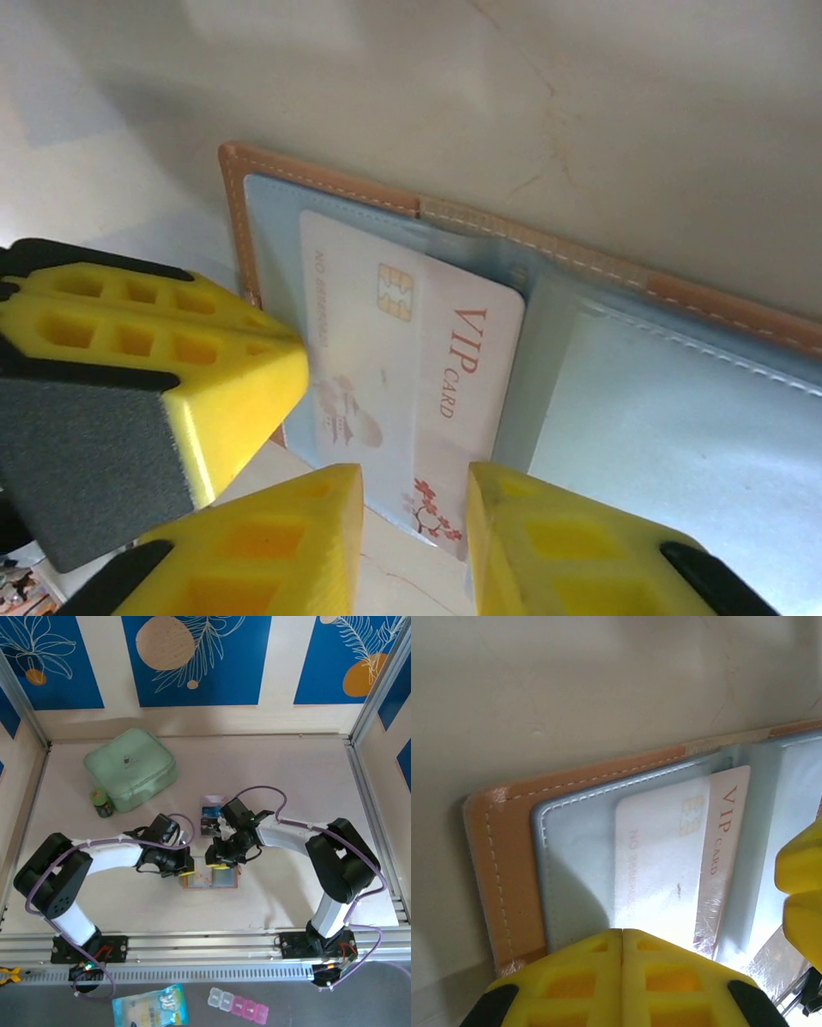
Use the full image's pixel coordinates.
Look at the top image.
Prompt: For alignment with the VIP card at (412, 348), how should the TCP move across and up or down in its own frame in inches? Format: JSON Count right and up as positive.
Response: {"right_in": 0.0, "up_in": 0.6}

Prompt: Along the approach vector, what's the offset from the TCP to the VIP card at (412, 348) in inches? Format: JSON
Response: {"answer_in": 1.0}

